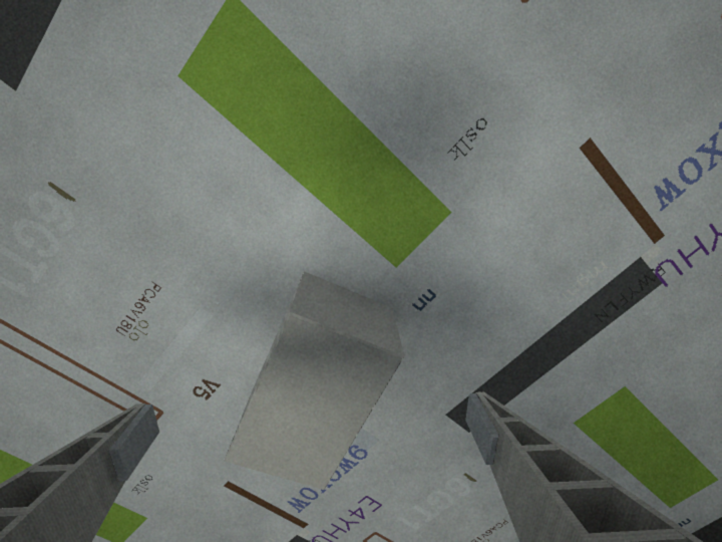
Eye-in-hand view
Operator: Which way and how far, on each of its three axes, should the hand travel to reach point <145, 39>? (Unit: cm) Just the number. Positive means right and up and forward.
Robot: [-6.6, 11.3, 7.5]
Operator: lateral delta fingertips to point <410, 440>
(Unit: cm) Just the number. Positive means right.
Robot: 4.8
Operator: how much to move the arm left or right and up or down so it lines up with point <721, 176>
(Unit: cm) Just the number. Positive means right and up.
Robot: [18.5, 6.2]
